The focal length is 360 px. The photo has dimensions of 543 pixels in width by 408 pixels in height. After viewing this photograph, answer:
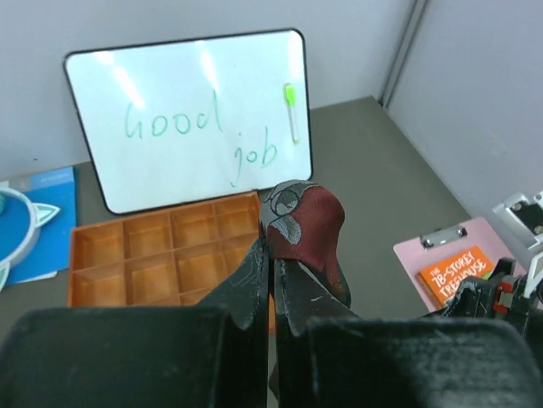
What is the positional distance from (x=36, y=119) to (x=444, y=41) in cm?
83.6

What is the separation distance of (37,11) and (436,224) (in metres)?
0.800

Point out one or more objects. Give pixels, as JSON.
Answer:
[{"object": "tie", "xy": [304, 228]}]

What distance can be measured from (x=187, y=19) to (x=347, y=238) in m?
0.504

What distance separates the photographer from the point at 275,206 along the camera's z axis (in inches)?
5.17

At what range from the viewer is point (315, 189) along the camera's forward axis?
0.132 meters

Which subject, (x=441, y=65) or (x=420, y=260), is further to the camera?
(x=441, y=65)

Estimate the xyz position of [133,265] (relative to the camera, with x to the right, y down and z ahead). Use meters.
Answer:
(-0.245, 0.110, 0.631)

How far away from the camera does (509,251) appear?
0.693 m

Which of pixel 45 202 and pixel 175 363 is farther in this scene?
pixel 45 202

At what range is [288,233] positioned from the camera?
0.123 metres

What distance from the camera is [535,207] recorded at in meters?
0.236

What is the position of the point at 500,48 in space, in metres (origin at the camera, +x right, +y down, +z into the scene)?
(0.409, -0.277, 0.624)

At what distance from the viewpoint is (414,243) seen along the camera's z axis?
69.9cm

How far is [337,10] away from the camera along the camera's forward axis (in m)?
0.721

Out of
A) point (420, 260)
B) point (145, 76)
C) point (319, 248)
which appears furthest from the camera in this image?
point (420, 260)

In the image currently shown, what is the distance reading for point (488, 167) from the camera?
2.352 feet

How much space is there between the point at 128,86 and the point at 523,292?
628 millimetres
